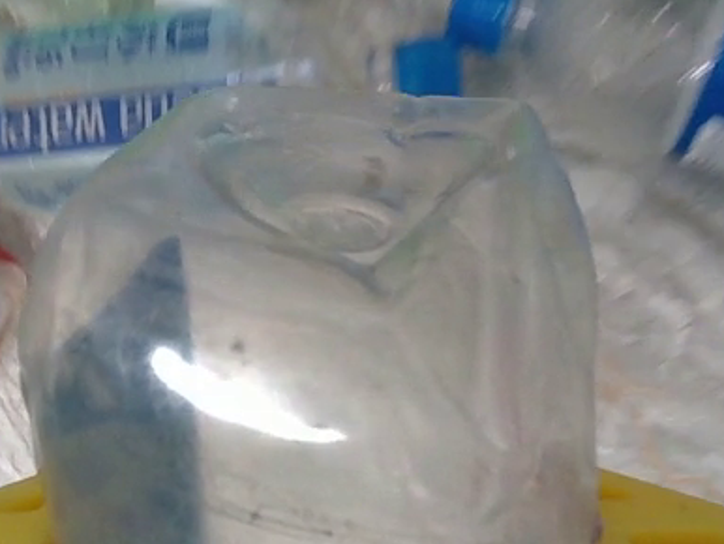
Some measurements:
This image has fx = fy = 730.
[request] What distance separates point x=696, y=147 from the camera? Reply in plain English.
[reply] It's 7.8 inches away.
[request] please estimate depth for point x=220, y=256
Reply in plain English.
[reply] 2.3 inches from the camera.
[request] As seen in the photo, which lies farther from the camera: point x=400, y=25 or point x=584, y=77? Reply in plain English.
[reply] Point x=400, y=25 is further away.
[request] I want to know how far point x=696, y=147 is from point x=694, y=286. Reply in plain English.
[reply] It's about 2.1 inches.
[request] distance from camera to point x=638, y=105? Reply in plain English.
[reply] That's 7.8 inches.
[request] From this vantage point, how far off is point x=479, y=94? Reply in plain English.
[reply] That's 9.6 inches.
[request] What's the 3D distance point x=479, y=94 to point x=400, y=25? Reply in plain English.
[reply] Just about 1.5 inches.
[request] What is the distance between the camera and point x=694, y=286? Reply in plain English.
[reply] Roughly 9.2 inches.
